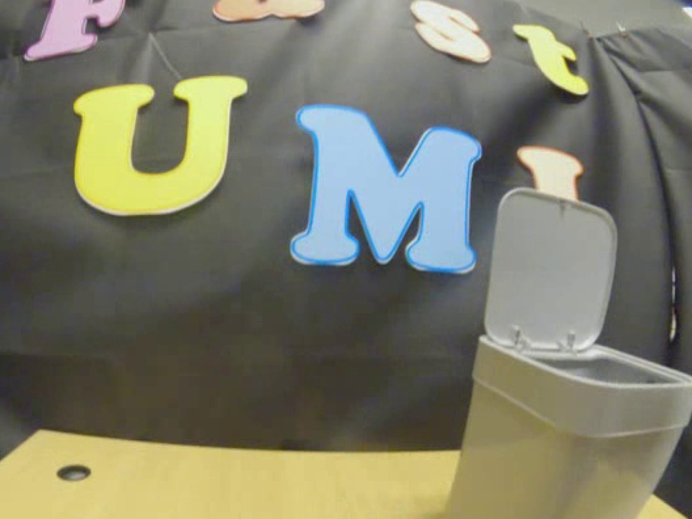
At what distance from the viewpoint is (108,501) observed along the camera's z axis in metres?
0.47

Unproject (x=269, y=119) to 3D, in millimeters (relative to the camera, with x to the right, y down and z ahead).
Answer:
(-134, -324, 799)

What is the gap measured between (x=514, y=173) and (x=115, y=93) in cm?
89.7

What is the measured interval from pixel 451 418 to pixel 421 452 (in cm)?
10.7

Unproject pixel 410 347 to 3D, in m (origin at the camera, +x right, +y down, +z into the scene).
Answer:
(0.134, 0.193, 0.820)

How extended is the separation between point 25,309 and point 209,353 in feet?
1.28

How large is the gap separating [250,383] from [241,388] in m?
0.02

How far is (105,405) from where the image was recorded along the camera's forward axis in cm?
66.9

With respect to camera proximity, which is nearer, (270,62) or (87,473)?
(87,473)

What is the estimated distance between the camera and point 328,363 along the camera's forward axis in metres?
0.78

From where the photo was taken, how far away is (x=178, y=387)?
2.319 ft

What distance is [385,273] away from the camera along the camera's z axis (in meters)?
0.81

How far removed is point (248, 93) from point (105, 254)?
470mm

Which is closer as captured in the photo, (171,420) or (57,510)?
(57,510)

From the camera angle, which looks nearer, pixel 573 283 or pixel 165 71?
pixel 573 283

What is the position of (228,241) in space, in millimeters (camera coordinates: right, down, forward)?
(-211, -40, 749)

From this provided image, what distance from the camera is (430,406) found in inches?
32.81

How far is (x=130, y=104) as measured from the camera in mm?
742

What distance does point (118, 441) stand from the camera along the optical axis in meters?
0.67

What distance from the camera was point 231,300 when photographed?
29.10 inches

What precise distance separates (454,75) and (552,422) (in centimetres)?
90.7
